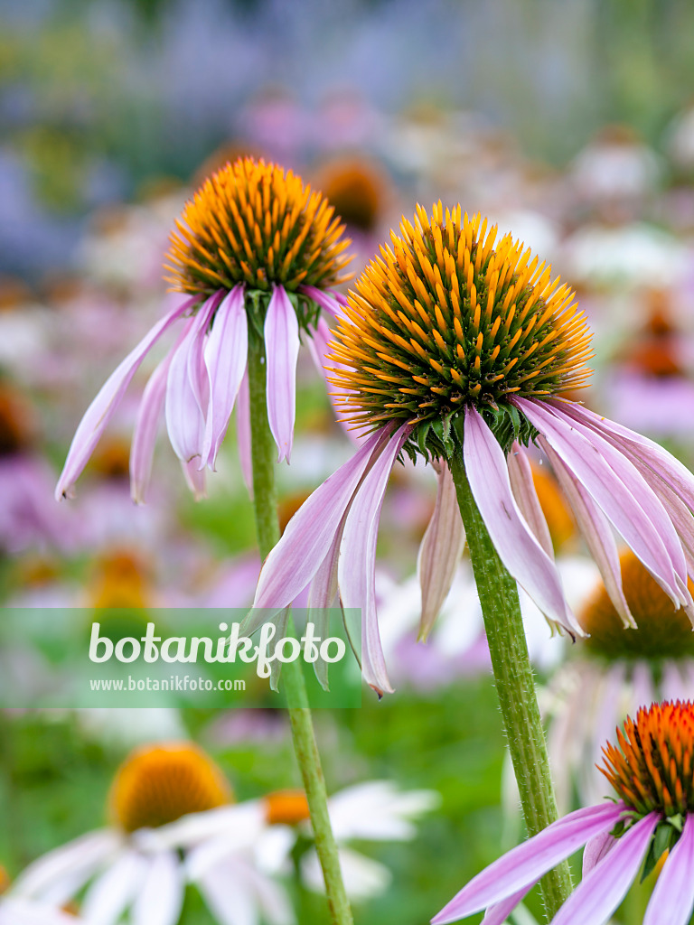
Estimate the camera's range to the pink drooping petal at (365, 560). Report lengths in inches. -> 8.6 in
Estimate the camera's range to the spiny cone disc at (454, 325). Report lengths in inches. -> 9.3 in
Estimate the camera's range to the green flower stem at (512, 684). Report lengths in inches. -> 8.7 in
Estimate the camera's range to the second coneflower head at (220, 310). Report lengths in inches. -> 10.7 in
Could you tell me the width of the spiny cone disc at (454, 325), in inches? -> 1.5 in
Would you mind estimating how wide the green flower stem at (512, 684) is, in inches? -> 0.2 in
